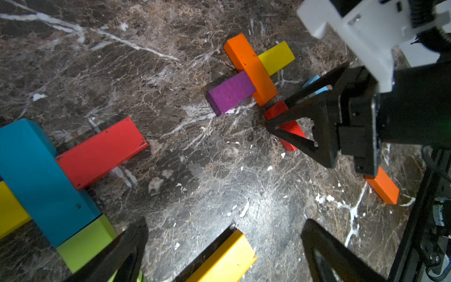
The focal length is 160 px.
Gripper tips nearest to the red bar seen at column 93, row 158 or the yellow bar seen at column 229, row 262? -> The yellow bar
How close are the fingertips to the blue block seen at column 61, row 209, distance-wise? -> 12.2 centimeters
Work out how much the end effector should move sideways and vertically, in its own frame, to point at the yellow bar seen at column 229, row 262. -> Right by 0.8 centimeters, down by 8.4 centimeters
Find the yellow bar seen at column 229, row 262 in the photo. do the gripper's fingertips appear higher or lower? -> Higher
